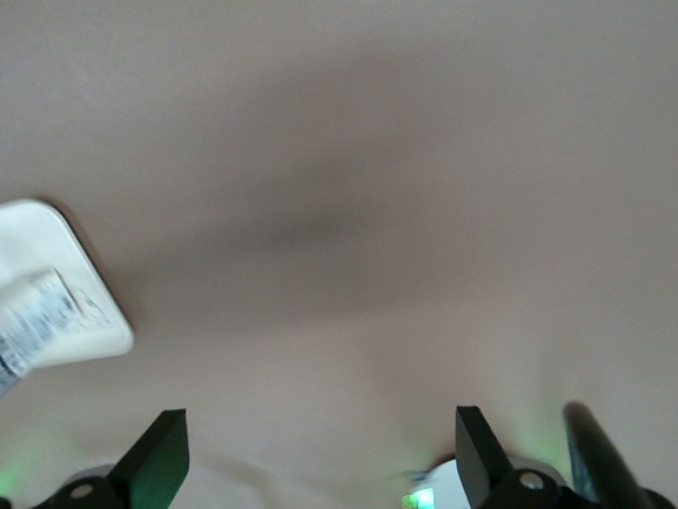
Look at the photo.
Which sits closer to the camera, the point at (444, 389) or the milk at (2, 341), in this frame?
the milk at (2, 341)
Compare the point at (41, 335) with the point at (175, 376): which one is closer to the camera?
the point at (41, 335)
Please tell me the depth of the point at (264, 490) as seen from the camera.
~75.1 cm
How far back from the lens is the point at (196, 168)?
~47.0 cm
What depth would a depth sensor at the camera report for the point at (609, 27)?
~34.9 cm
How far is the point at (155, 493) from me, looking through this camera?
~12.6 cm
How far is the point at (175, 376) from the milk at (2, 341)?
~21.4 cm
